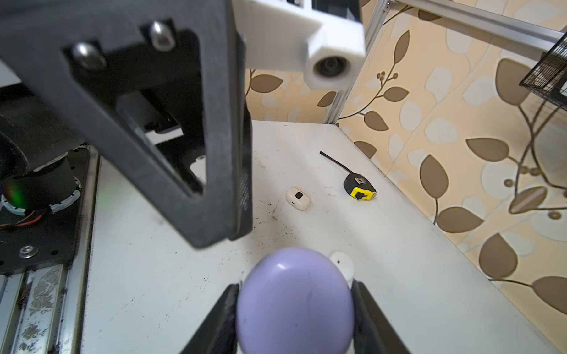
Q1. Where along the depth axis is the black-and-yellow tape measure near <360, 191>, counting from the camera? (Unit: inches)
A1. 20.6

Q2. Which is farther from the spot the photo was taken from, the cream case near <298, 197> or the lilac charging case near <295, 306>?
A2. cream case

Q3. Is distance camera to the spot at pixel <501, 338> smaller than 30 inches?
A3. yes

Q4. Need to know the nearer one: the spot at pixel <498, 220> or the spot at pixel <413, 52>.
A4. spot at pixel <498, 220>

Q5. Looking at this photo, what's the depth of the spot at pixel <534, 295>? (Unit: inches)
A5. 17.0

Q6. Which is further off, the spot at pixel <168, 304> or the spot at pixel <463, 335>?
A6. spot at pixel <463, 335>

